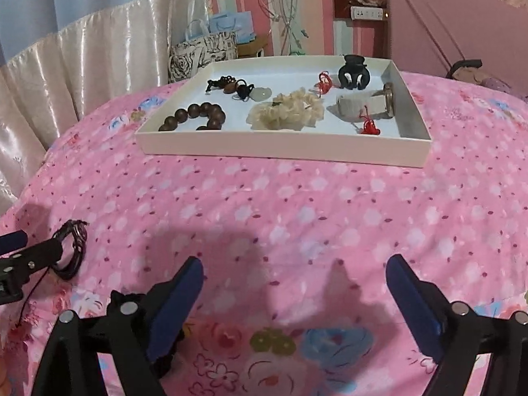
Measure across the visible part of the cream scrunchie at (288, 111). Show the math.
Actual size ≈ 8.9 cm
Edges: (249, 123), (322, 103)
Size in the image = √((322 − 249)² + (123 − 103)²) = 76 px
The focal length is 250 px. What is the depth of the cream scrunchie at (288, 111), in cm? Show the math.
Depth = focal length × actual size / size in the image = 250 × 8.9 / 76 = 29.3 cm
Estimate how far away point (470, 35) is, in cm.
77.0
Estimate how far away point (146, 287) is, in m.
0.156
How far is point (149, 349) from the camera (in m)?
0.054
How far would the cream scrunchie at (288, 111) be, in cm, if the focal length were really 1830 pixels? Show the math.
Depth = focal length × actual size / size in the image = 1830 × 8.9 / 76 = 214.3 cm
